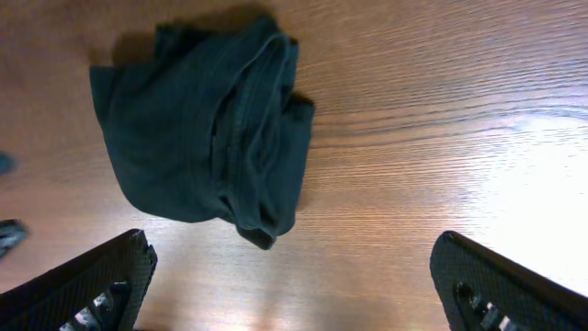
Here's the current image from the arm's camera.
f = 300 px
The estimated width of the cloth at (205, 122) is 173 millimeters.
